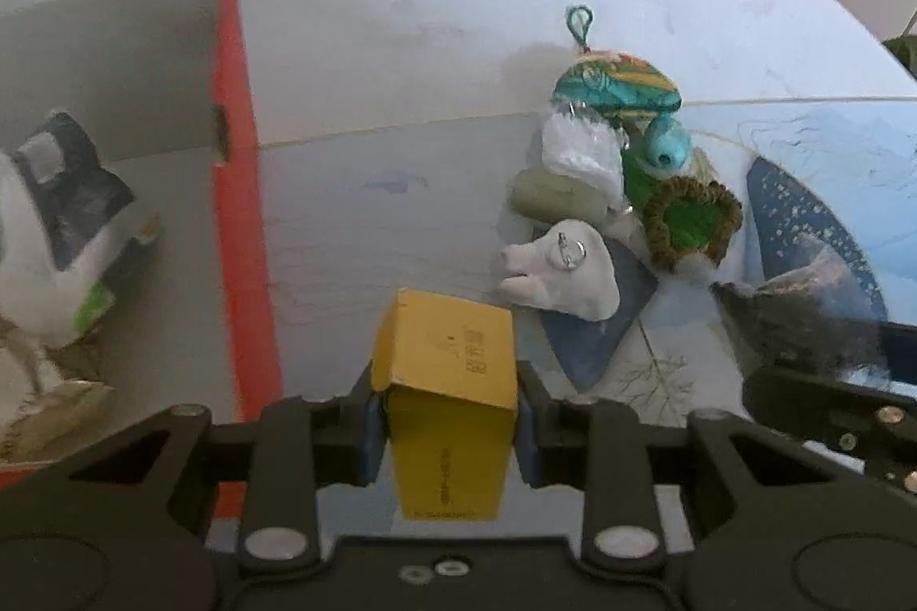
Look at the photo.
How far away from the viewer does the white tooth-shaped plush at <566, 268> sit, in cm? ~26.9 centimeters
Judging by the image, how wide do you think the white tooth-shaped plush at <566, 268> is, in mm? ~54 millimeters
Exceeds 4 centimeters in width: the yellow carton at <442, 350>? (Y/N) N
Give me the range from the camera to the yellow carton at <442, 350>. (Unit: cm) ~12.6 centimeters
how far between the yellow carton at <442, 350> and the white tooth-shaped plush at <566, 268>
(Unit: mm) ~153 millimeters
